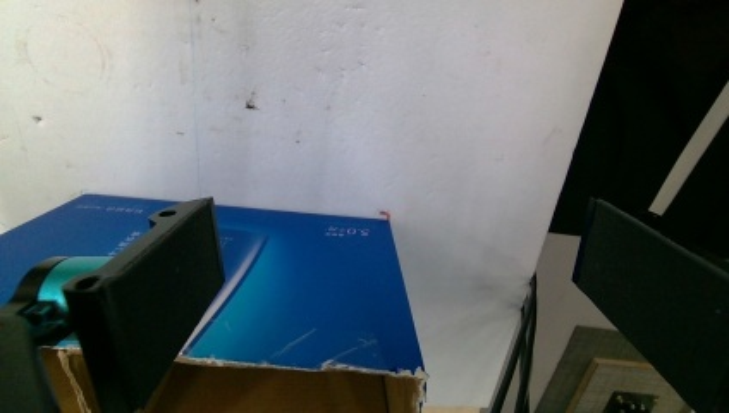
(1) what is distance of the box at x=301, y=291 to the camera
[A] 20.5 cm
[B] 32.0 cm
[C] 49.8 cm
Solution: A
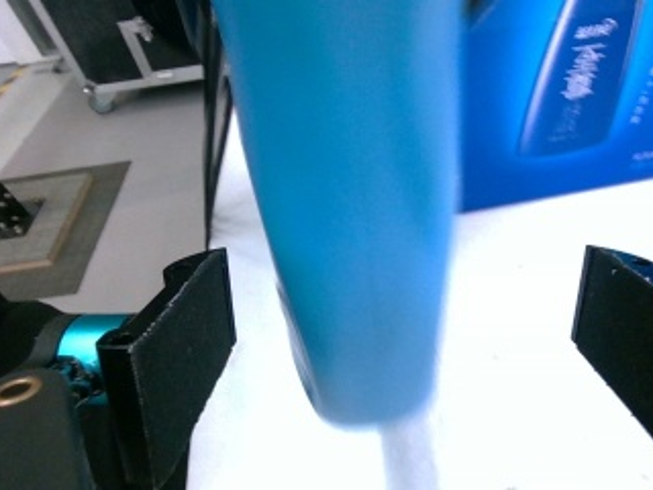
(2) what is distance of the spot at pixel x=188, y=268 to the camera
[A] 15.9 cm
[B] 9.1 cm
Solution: B
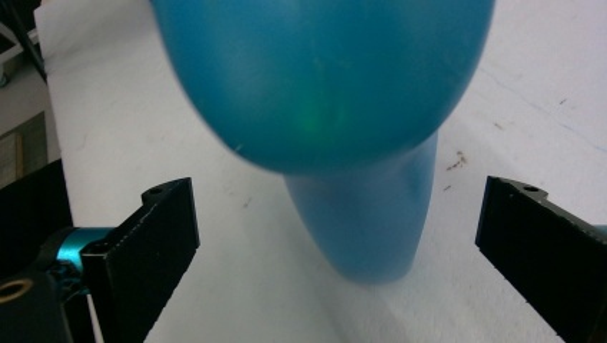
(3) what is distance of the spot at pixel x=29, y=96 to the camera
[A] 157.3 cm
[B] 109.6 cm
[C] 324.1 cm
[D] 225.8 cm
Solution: A
